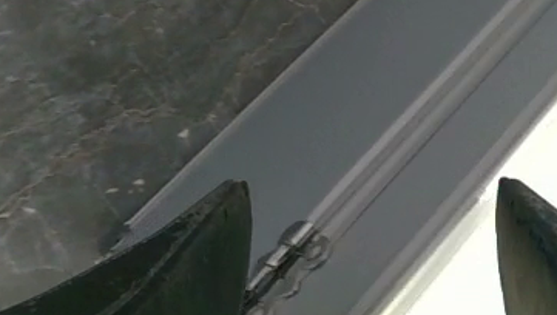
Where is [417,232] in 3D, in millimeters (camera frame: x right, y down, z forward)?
(31, 16, 146)

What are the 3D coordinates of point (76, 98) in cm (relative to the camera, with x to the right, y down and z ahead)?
(-7.6, -2.3, 26.8)

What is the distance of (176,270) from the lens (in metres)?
0.097

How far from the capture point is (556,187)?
157 millimetres

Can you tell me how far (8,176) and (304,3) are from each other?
0.137m

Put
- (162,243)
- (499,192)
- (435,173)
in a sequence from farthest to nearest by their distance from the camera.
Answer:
1. (435,173)
2. (499,192)
3. (162,243)

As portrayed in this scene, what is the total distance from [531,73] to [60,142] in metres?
0.182

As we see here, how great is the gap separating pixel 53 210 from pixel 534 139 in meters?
0.191

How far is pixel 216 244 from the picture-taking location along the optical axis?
0.386 ft

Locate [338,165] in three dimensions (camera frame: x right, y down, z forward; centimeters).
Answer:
(1.8, 0.2, 19.1)

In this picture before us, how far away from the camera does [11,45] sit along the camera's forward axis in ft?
0.842

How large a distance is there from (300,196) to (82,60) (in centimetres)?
12.0

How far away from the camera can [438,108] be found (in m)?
0.177

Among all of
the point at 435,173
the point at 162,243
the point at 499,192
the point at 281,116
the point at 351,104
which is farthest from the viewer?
the point at 281,116

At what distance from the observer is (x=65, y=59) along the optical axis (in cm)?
26.4

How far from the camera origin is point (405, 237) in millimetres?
148

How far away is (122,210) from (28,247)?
36mm

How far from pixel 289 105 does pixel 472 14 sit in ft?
0.273

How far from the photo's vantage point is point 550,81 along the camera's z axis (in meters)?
0.156

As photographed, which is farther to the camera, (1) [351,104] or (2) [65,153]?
(2) [65,153]

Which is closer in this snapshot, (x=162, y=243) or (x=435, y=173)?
(x=162, y=243)

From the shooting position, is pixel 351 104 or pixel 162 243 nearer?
pixel 162 243

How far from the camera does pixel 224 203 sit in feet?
0.419
